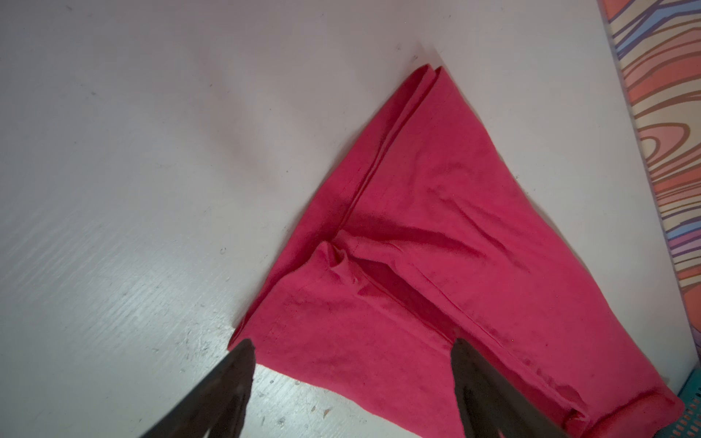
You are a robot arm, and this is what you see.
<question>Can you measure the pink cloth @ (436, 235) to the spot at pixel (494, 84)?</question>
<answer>12.6 centimetres</answer>
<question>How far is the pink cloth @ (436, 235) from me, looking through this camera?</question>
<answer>19.8 centimetres</answer>
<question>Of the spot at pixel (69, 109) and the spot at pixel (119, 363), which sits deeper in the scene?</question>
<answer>the spot at pixel (119, 363)</answer>
